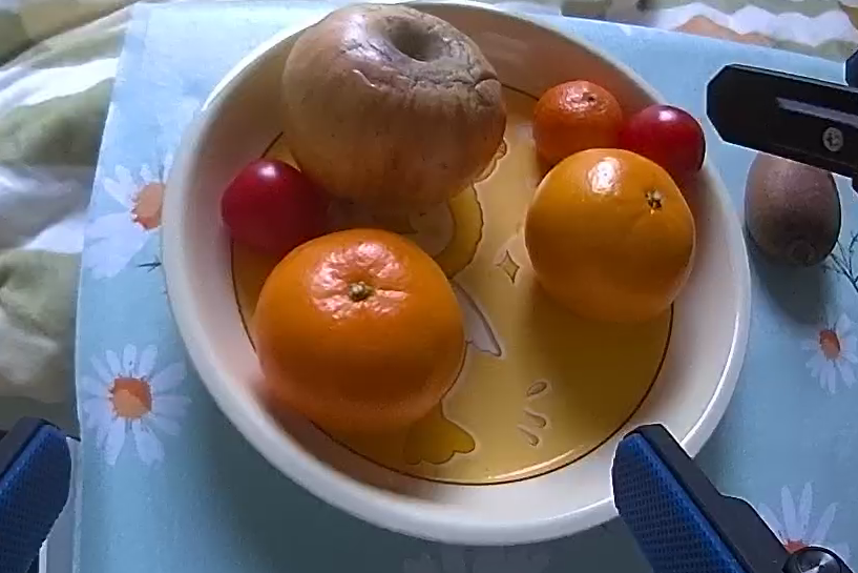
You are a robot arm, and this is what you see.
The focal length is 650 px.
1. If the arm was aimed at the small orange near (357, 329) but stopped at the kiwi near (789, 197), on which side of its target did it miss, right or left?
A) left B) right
B) right
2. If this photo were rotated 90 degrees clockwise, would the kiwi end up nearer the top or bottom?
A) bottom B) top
A) bottom
